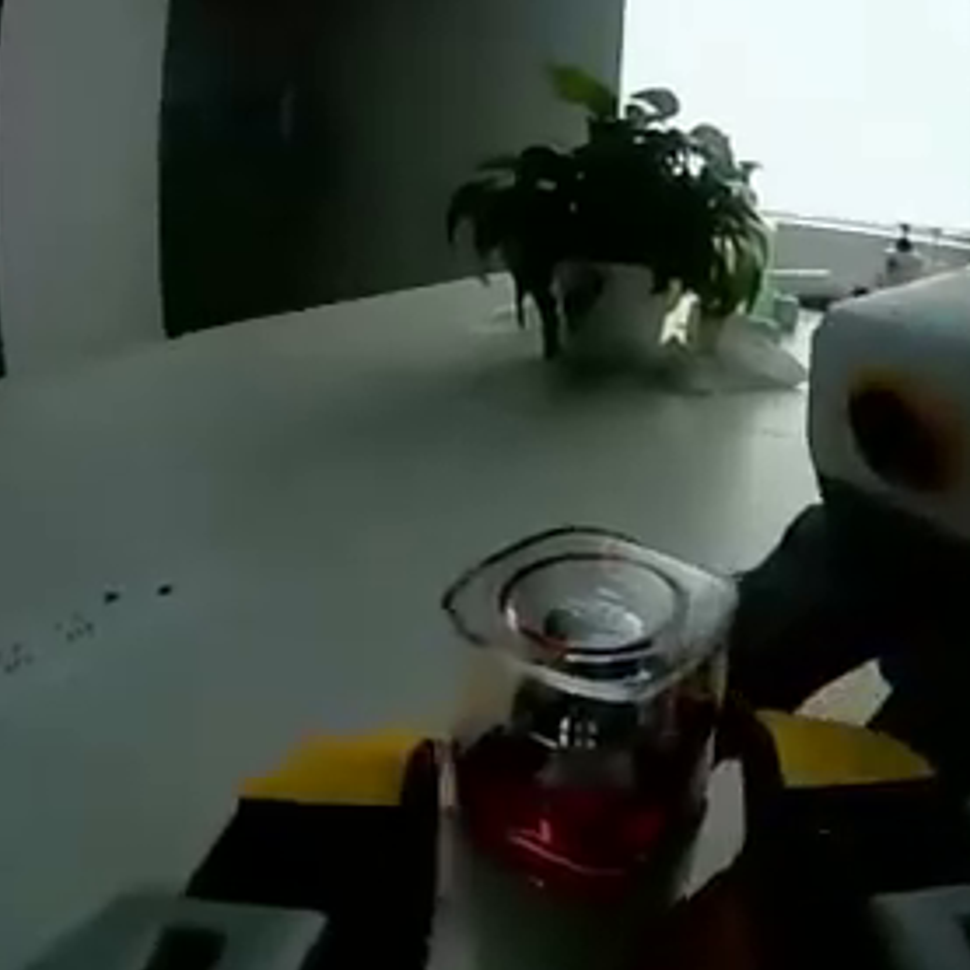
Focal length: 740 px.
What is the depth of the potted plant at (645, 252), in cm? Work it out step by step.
True span ≈ 31.6 cm
Edge pixels: (519, 153), (726, 316)
Span in the image = √((726 - 519)² + (316 - 153)²) = 263 px
Depth = focal length · true span / span in the image = 740 · 31.6 / 263 = 88.9 cm
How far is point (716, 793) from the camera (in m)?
0.255
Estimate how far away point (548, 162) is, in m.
0.807
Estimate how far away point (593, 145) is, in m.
0.819
